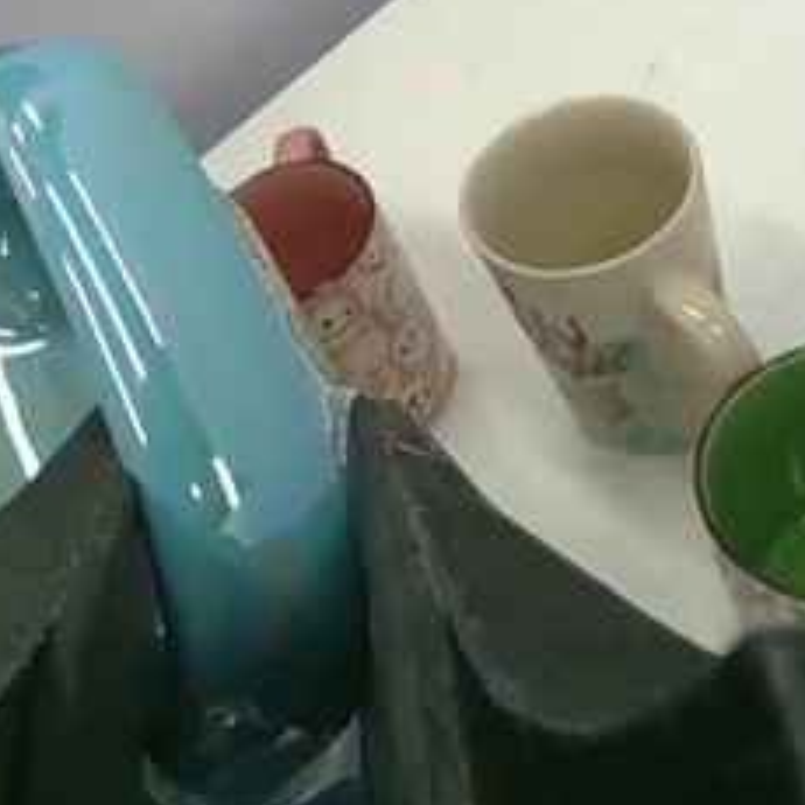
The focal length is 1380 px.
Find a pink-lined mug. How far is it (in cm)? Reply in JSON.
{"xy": [316, 215], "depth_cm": 62.8}
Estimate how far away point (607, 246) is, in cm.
58.8
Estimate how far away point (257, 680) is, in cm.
12.2
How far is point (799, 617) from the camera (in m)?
0.424
